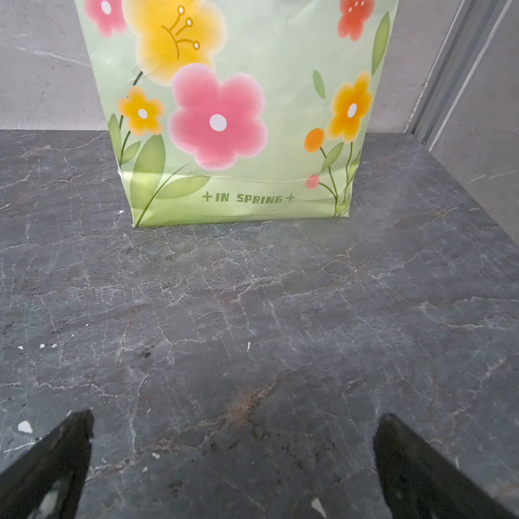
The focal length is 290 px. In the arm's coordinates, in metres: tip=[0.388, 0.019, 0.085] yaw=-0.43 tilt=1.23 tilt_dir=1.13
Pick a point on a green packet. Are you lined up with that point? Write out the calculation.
Green packet: pixel (236, 87)
Where the gripper would land if lowered straight down: (225, 475)
Offset right in the picture ≈ 0.001 m
Offset up in the picture ≈ 0.170 m
Picture right, in the arm's axes = (cos(yaw), sin(yaw)) = (cos(-0.43), sin(-0.43)) = (0.909, -0.417)
Picture up, in the arm's axes = (-sin(yaw), cos(yaw)) = (0.417, 0.909)
Move = offset right × picture right + offset up × picture up = 0.001 × (0.909, -0.417) + 0.170 × (0.417, 0.909) = (0.072, 0.154) m
New position = tip + move = (0.388, 0.019) + (0.072, 0.154) = (0.460, 0.173) m
Length of the move = √(0.072² + 0.154²) = 0.170 m
Lined up (within 0.02 m)? 0.170 ≥ 0.02, so no
